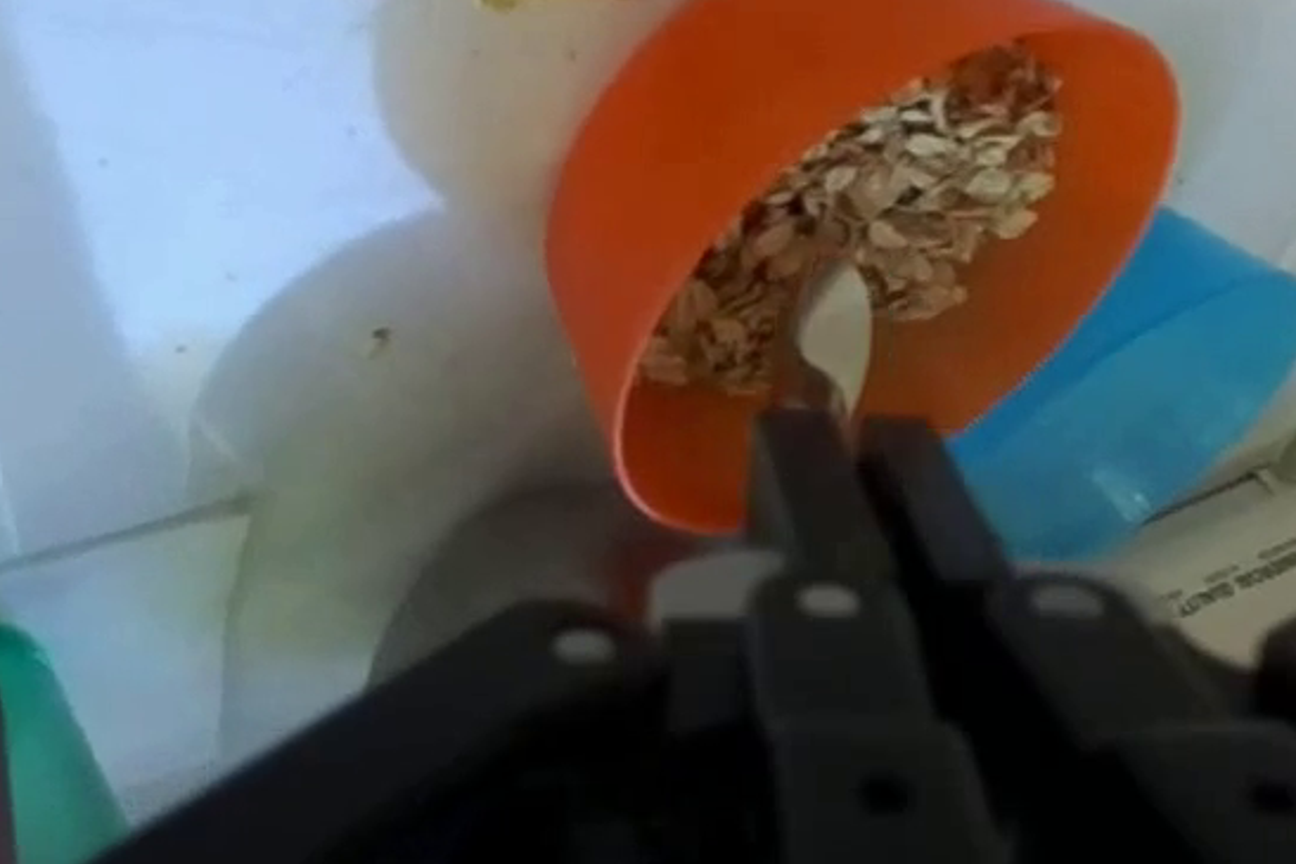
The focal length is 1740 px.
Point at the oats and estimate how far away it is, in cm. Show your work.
Position in the image: (925, 192)
Opposite edges: (663, 385), (1058, 103)
Size in the image = √((1058 − 663)² + (385 − 103)²) = 485 px
Physical size ≈ 9.0 cm
Distance = focal length × physical size ÷ size in the image = 1740 × 9.0 ÷ 485 = 32.3 cm
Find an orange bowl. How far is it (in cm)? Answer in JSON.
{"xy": [688, 110], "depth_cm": 27.9}
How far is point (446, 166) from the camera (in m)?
0.29
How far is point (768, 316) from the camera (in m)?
0.34
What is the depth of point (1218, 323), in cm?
41.2
